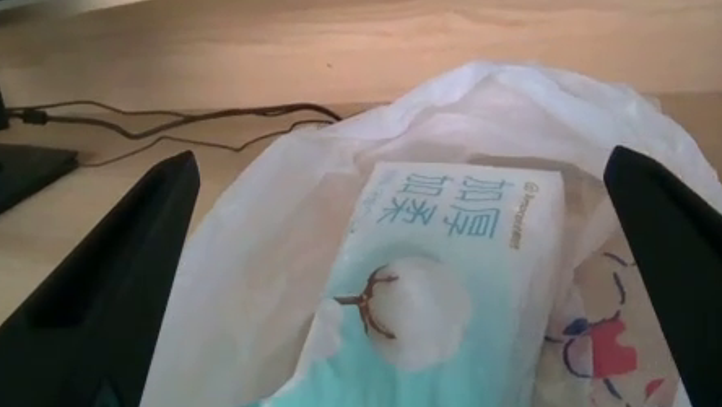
<question>Tell me the distance from the viewpoint to the spot at pixel (38, 166). A rough figure will do.</question>
<answer>approx. 58 centimeters</answer>
<question>Looking at this photo, what's the depth of the spot at pixel (7, 218)? A rough figure will do.</question>
<answer>approx. 51 centimeters</answer>
<question>The spot at pixel (25, 166) or the spot at pixel (65, 386), which one's closer?</question>
<answer>the spot at pixel (65, 386)</answer>
<question>At what distance from the camera does the spot at pixel (667, 228) appear? A rough figure will do.</question>
<answer>approx. 10 centimeters</answer>
<question>Measure the straight-line distance from the spot at pixel (667, 228) to the spot at pixel (7, 218). A rough figure will do.</question>
<answer>approx. 56 centimeters</answer>
